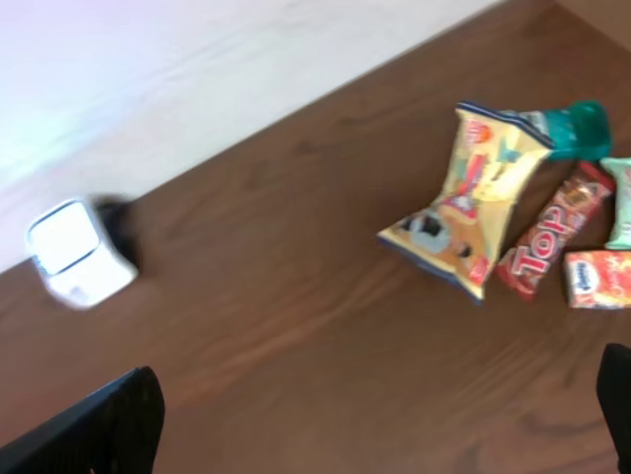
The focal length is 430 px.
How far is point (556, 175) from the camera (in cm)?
52.0
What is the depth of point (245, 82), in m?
0.592
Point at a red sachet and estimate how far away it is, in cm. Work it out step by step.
Position in the image: (585, 190)
Edge pixels: (539, 216), (569, 239)
Span in pixels = sqrt((569 - 539)^2 + (239 - 216)^2) = 38 px
Real span: about 4.1 cm
Distance = focal length * real span / span in pixels = 430 * 4.1 / 38 = 46.4 cm
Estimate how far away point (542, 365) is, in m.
0.420
